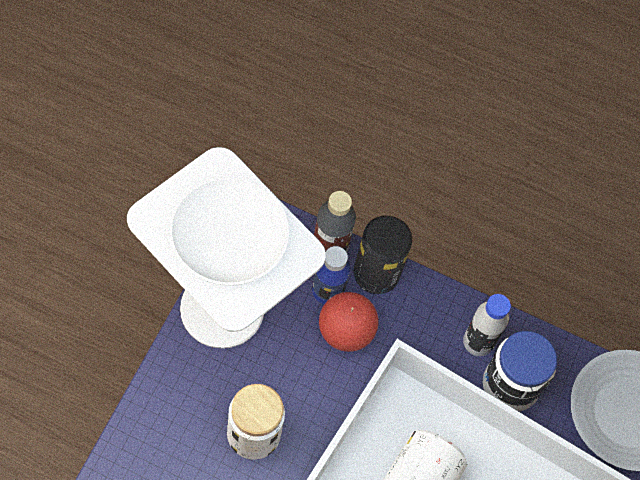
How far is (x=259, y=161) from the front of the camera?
2765 mm

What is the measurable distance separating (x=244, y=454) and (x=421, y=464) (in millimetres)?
230

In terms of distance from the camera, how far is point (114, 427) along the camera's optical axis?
1730 millimetres

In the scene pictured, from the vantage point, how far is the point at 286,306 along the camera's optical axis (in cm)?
182.4

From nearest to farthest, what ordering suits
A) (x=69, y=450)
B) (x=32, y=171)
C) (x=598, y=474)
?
(x=598, y=474) → (x=69, y=450) → (x=32, y=171)

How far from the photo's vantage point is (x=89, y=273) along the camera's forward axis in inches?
103.33

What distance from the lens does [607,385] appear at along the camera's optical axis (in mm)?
1812

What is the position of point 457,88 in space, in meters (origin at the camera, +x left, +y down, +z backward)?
(-0.299, -0.329, -2.884)

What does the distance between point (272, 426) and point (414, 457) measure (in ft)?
0.608

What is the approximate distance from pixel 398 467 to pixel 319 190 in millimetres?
1151

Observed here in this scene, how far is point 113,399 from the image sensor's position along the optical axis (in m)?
2.519

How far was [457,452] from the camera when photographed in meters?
1.674

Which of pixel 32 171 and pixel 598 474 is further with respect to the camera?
pixel 32 171

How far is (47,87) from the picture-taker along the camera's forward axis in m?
2.796

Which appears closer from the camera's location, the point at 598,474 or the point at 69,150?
the point at 598,474

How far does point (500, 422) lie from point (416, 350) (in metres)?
0.148

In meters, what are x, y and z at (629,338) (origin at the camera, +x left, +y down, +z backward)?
(-0.622, 0.198, -2.667)
